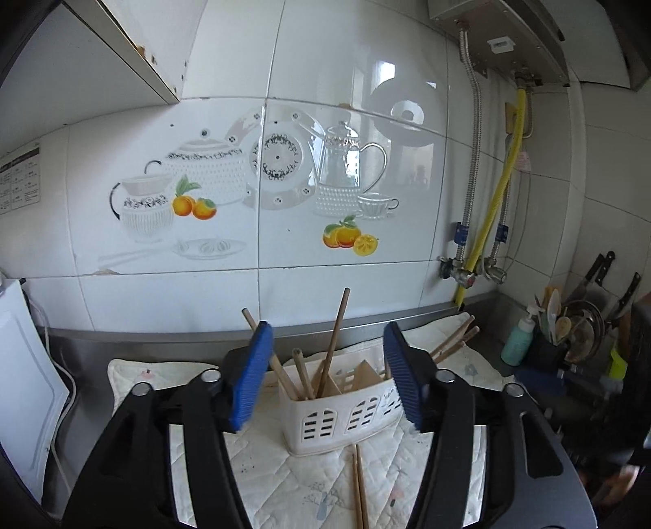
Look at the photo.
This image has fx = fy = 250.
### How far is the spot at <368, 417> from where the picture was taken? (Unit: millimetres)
298 millimetres or so.

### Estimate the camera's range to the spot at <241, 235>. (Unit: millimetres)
Somewhere near 343 millimetres.

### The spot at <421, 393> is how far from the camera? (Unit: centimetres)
Its depth is about 6.8 centimetres.

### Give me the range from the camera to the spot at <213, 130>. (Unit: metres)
Approximately 0.277 metres.

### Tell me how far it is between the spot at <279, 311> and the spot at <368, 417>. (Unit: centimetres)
Approximately 22.0 centimetres.

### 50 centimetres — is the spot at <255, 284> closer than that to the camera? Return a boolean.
true

